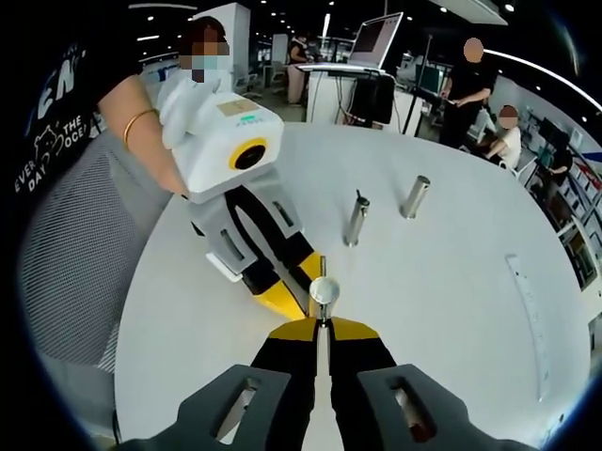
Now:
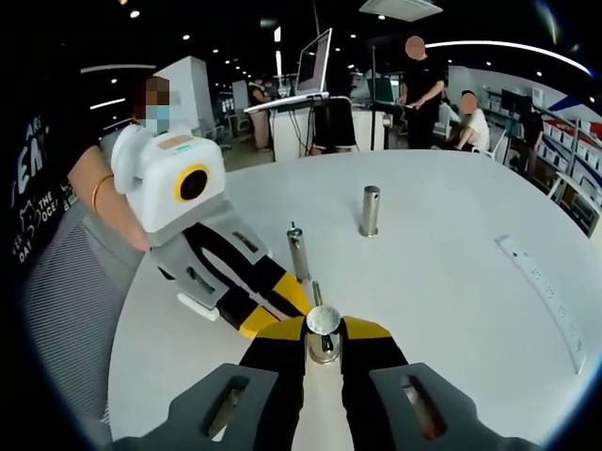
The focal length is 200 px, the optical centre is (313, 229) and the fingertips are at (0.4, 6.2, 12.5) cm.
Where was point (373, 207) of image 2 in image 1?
[420, 195]
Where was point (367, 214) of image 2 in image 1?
[412, 199]
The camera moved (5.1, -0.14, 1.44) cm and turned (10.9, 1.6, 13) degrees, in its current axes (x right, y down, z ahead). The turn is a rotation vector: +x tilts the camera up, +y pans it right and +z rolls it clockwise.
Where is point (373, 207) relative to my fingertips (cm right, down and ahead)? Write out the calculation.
Match in image 1: (420, 195)
Lens distortion: too large to triangulate
Estimated depth ≈ 22.9 cm
Right of the camera ≈ 7.2 cm
Down from the camera ≈ -2.6 cm
Offset = (right, down, depth) - fingertips = (7.2, -2.6, 22.9) - (0.4, 6.2, 12.5) = (6.8, -8.8, 10.4) cm
Between the fingers? no
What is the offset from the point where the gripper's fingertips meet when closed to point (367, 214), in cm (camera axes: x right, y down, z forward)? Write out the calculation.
Match in image 1: (412, 199)
Lens distortion: too large to triangulate
Estimated depth ≈ 23.8 cm
Right of the camera ≈ 6.6 cm
Down from the camera ≈ -1.9 cm
Offset = (right, down, depth) - fingertips = (6.6, -1.9, 23.8) - (0.4, 6.2, 12.5) = (6.2, -8.1, 11.3) cm
Between the fingers? no
